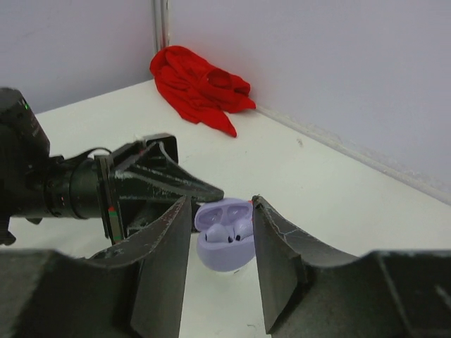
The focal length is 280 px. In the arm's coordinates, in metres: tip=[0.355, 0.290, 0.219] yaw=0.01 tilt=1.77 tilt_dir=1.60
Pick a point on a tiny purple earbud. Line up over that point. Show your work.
Tiny purple earbud: at (216, 234)
Spot straight below the gripper: (214, 260)
Gap right in the picture ≈ 0.000 m
Gap up in the picture ≈ 0.015 m
Picture right, in the arm's axes = (cos(yaw), sin(yaw)) = (cos(0.01), sin(0.01)) = (1.000, 0.010)
Picture up, in the arm's axes = (-sin(yaw), cos(yaw)) = (-0.010, 1.000)
Move = gap right * picture right + gap up * picture up = 0.000 * (1.000, 0.010) + 0.015 * (-0.010, 1.000) = (0.000, 0.015) m
Target = tip + move = (0.355, 0.290) + (0.000, 0.015) = (0.355, 0.305) m
Length of the move = sqrt(0.000^2 + 0.015^2) = 0.015 m
Lined up already (within 0.02 m)? 0.015 < 0.02, so yes
